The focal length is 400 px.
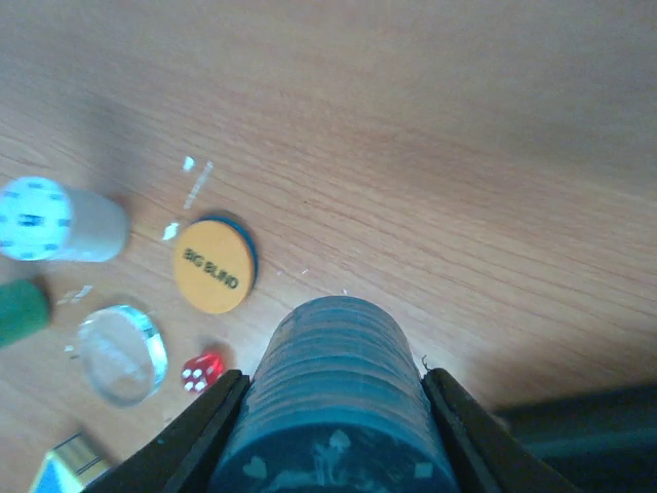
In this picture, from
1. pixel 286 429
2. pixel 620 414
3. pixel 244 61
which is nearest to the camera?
pixel 286 429

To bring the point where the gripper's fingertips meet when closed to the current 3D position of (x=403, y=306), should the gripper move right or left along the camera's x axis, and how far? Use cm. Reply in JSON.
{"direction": "right", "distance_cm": 3.3}

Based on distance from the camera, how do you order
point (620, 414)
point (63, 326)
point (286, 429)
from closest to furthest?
point (286, 429) < point (620, 414) < point (63, 326)

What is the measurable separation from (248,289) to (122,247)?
0.09m

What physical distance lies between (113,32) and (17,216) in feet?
0.38

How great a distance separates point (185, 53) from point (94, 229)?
0.10 metres

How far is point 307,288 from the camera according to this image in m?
0.20

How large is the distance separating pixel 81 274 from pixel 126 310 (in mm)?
43

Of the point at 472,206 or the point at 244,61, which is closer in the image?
the point at 472,206

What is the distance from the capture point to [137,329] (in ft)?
0.77

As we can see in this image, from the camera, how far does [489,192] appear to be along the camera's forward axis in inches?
6.48

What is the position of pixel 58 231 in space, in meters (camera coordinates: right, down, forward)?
(-0.123, -0.006, 0.180)

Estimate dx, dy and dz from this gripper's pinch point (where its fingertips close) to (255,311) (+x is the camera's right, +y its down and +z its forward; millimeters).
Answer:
(-40, 0, 115)

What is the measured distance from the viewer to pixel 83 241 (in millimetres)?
196

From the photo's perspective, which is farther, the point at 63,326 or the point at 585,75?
the point at 63,326

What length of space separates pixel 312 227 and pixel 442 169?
0.07 meters

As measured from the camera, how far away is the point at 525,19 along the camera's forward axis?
0.15 m

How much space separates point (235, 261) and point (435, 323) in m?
0.10

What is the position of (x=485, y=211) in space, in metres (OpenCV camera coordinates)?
(0.064, -0.014, 0.166)

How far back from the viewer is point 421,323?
0.18 m

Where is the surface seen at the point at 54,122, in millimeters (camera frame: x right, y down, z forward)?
(-169, -76, 245)

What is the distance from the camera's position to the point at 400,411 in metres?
0.06

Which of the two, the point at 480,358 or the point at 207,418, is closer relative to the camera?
the point at 207,418

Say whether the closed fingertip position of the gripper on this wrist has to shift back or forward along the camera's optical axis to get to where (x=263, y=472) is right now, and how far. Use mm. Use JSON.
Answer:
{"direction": "back", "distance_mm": 41}

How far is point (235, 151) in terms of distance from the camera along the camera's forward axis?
20.3 centimetres

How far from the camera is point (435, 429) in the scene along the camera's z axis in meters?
0.07

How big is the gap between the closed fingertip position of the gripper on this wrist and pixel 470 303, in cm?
9.8
